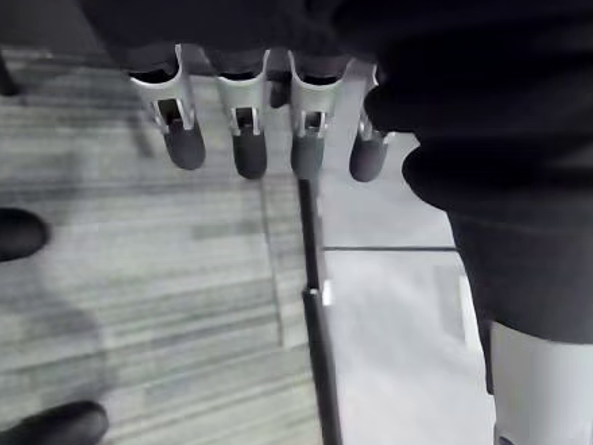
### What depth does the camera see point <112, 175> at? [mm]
Roughly 583 mm.

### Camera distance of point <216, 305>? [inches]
I'd estimate 25.9 in.

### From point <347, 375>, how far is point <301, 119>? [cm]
55.4 cm or so.

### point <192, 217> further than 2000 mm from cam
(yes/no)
no

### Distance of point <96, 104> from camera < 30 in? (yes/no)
yes

